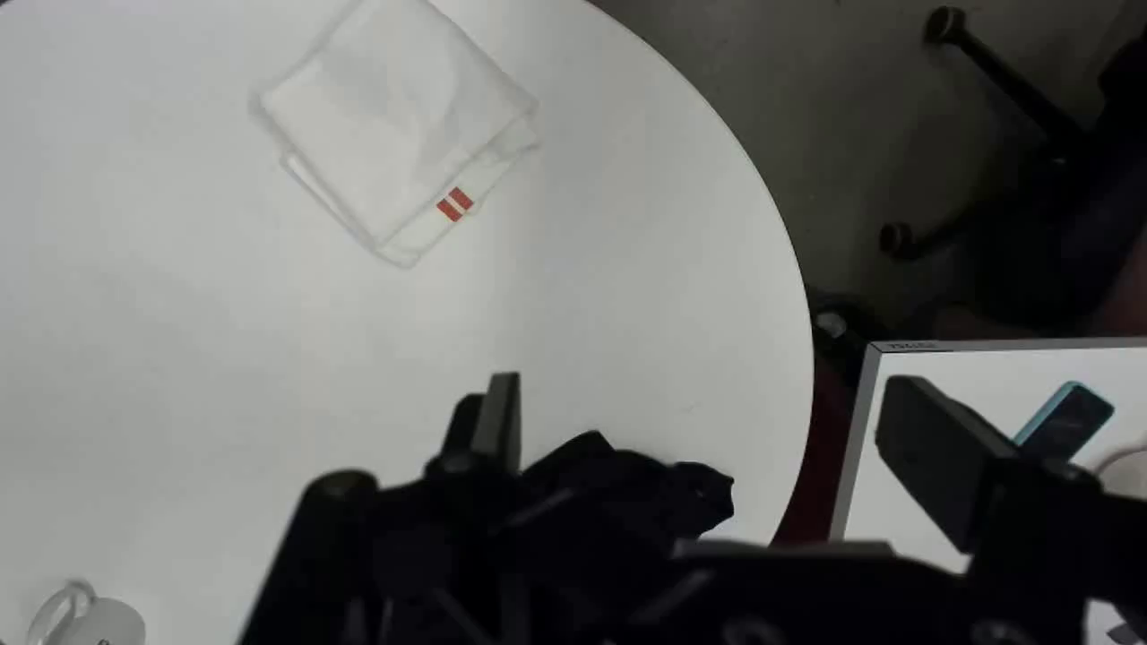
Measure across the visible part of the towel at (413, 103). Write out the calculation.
True span ≈ 18.3 cm
Edges: (319, 198), (474, 43)
Span in pixels = √((474 − 319)² + (198 − 43)²) = 219 px
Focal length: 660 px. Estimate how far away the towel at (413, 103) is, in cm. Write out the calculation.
Depth = focal length × true span ÷ span in pixels = 660 × 18.3 ÷ 219 = 55.2 cm
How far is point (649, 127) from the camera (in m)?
0.555
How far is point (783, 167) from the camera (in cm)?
139.3
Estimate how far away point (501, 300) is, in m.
0.600
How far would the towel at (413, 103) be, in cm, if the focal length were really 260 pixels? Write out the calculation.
Depth = focal length × true span ÷ span in pixels = 260 × 18.3 ÷ 219 = 21.7 cm
